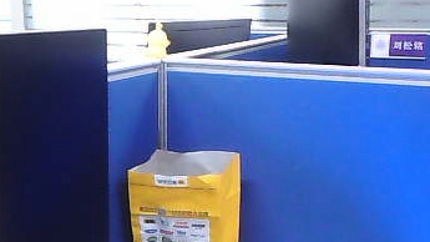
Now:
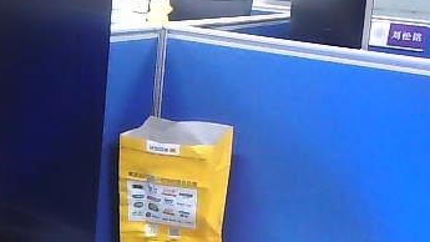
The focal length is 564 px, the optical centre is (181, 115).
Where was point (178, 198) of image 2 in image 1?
[191, 230]
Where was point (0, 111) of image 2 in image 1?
[4, 162]
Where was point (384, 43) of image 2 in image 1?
[386, 54]
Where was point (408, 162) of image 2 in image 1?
[416, 174]
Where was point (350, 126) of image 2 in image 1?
[355, 143]
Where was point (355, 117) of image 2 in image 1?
[359, 134]
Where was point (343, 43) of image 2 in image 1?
[341, 61]
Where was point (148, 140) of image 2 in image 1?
[156, 174]
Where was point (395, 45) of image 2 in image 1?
[397, 55]
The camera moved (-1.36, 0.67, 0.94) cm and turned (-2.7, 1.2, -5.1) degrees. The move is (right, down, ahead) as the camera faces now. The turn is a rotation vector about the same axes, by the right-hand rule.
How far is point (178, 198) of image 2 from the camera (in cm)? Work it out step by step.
Match in image 1: (191, 230)
Lens distortion: small
With the camera's turn undone = (191, 230) rotated by (2.7, -1.2, 5.1) degrees = (170, 203)
Disparity in x = 170 − 178 = -8 px, too small to triangulate
Estimated depth ≈ 92.6 cm
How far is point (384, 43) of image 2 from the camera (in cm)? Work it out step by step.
Match in image 1: (386, 54)
Lens distortion: small
With the camera's turn undone = (386, 54) rotated by (2.7, -1.2, 5.1) degrees = (380, 46)
Disparity in x = 380 − 384 = -4 px, too small to triangulate
Estimated depth ≈ 210.5 cm
